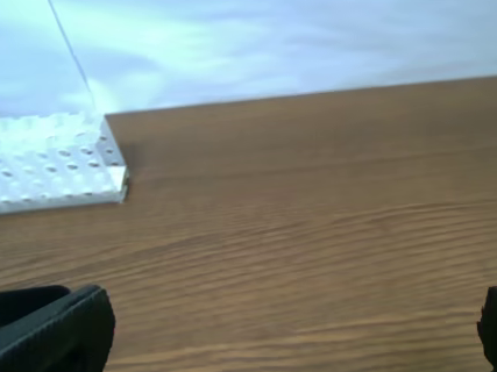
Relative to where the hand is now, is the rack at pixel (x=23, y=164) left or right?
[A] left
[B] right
[A] left
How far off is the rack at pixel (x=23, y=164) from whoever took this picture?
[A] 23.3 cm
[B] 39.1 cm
[B] 39.1 cm
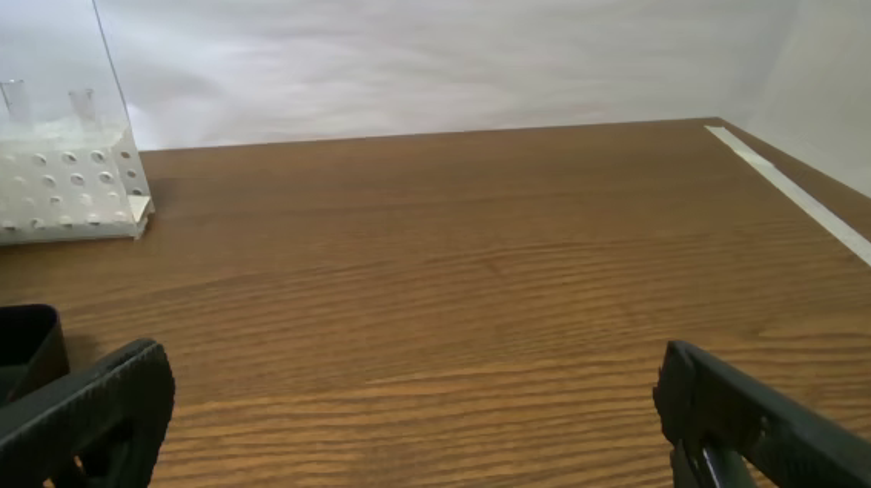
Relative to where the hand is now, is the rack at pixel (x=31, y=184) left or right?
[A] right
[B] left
[B] left
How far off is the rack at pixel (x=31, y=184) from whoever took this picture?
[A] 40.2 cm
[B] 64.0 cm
[A] 40.2 cm
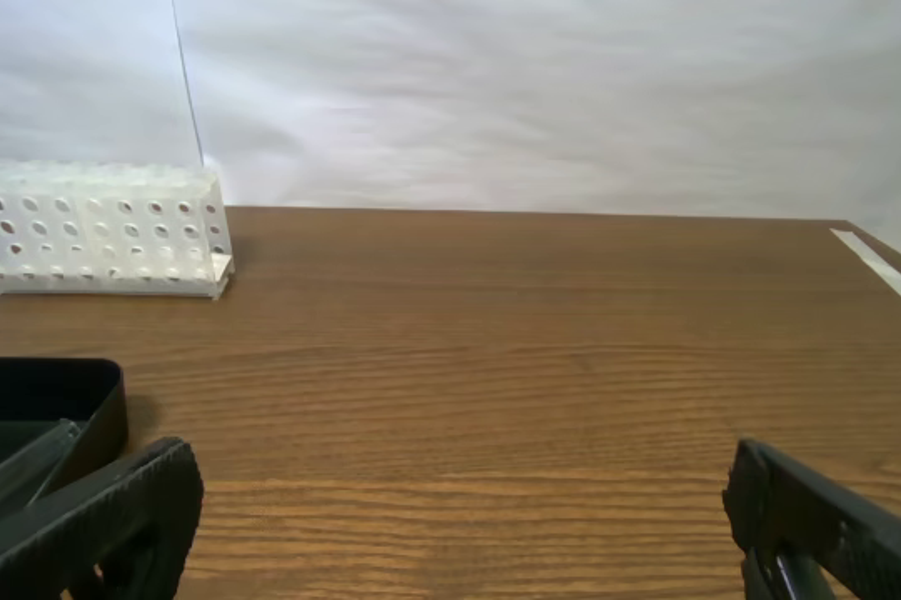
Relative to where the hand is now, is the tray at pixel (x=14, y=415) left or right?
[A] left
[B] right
[A] left
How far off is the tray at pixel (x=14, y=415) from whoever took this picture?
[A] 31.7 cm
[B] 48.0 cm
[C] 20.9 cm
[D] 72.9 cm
[A] 31.7 cm
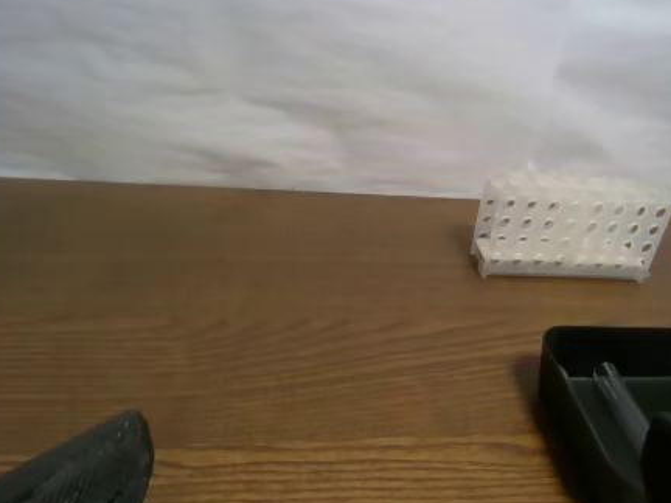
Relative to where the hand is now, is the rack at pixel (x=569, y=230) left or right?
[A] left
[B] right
[B] right
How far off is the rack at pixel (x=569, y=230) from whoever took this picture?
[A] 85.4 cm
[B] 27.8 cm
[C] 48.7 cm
[C] 48.7 cm
